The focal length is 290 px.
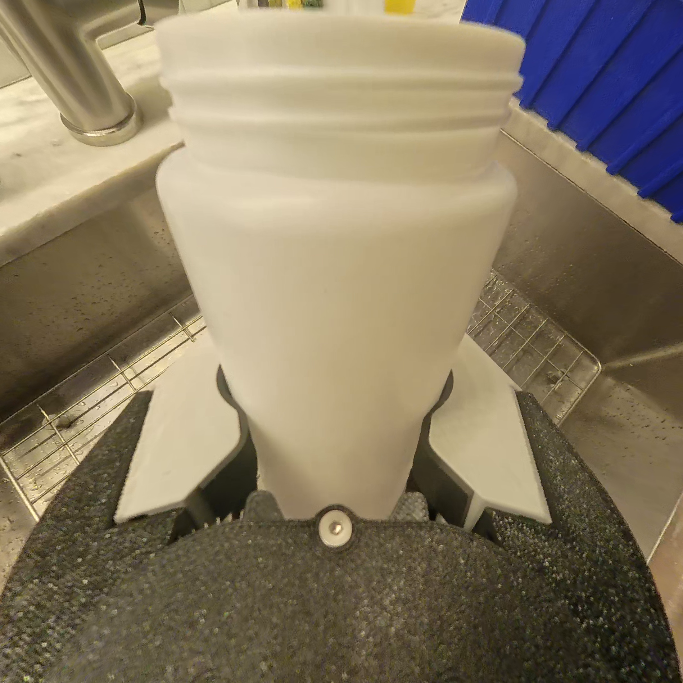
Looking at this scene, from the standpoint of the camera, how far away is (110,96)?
19.9 cm

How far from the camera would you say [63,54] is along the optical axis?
0.17 meters

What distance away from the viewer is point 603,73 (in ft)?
0.72

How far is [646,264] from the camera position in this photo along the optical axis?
0.888 feet

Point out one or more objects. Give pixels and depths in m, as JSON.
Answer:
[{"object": "white plastic bottle", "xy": [340, 240], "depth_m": 0.039}, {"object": "steel sink", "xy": [89, 258], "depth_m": 0.240}]

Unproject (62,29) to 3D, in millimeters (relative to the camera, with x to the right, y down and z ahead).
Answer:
(-157, -176, 164)

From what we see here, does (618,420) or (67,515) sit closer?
(67,515)

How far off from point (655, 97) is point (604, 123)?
29mm

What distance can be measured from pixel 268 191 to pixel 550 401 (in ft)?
1.39

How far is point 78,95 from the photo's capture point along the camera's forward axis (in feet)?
0.62

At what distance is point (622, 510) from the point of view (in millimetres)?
223

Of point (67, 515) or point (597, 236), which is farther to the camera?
point (597, 236)

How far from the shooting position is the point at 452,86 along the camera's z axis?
36mm

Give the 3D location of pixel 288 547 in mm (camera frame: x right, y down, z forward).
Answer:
(-9, 35, 49)

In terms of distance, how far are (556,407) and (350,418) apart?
0.40 metres

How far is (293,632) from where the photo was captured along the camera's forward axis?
0.133 ft

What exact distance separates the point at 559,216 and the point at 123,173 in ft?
1.29

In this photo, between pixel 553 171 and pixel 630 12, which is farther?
pixel 553 171
